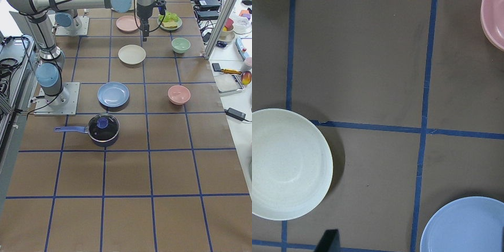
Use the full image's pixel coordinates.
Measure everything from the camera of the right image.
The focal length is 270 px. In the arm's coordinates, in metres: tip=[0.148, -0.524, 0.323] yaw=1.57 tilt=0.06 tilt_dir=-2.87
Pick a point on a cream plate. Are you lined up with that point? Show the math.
Cream plate: at (277, 163)
Spot straight below the gripper: (409, 160)
Gap right in the image ≈ -0.243 m
Gap up in the image ≈ 0.000 m
Image right, in the arm's axes = (cos(yaw), sin(yaw)) = (cos(1.57), sin(1.57)) = (0.001, 1.000)
Image up, in the arm's axes = (-sin(yaw), cos(yaw)) = (-1.000, 0.001)
Move = gap right * image right + gap up * image up = -0.243 * (0.001, 1.000) + 0.000 * (-1.000, 0.001) = (0.000, -0.243) m
Goal = tip + move = (0.148, -0.524) + (0.000, -0.243) = (0.148, -0.767) m
Length of the move = sqrt(0.000^2 + (-0.243)^2) = 0.243 m
Lined up (within 0.02 m)? 0.243 >= 0.02, so no
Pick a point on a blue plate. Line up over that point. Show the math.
Blue plate: at (476, 236)
Spot straight below the gripper: (409, 160)
Gap right in the image ≈ 0.122 m
Gap up in the image ≈ -0.147 m
Image right, in the arm's axes = (cos(yaw), sin(yaw)) = (cos(1.57), sin(1.57)) = (0.001, 1.000)
Image up, in the arm's axes = (-sin(yaw), cos(yaw)) = (-1.000, 0.001)
Move = gap right * image right + gap up * image up = 0.122 * (0.001, 1.000) + (-0.147) * (-1.000, 0.001) = (0.147, 0.122) m
Goal = tip + move = (0.148, -0.524) + (0.147, 0.122) = (0.295, -0.402) m
Length of the move = sqrt(0.147^2 + 0.122^2) = 0.191 m
Lined up already (within 0.02 m)? 0.191 >= 0.02, so no
